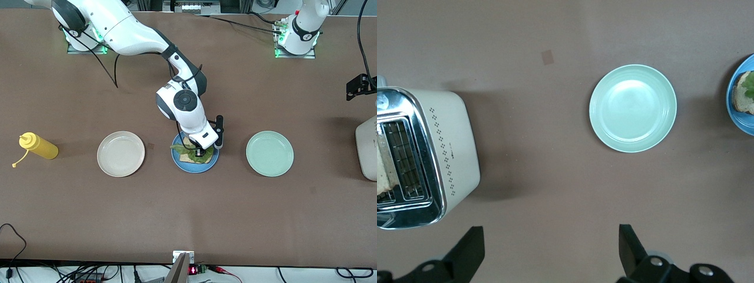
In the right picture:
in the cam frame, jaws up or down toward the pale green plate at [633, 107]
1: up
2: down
1: up
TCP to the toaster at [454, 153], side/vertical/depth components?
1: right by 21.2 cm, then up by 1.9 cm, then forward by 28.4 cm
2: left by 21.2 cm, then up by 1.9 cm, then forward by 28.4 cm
2: left by 21.2 cm, then up by 1.9 cm, then forward by 28.4 cm
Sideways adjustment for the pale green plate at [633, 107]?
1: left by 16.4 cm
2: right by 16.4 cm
2: right by 16.4 cm
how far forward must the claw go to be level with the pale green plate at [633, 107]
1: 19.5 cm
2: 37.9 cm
2: 37.9 cm
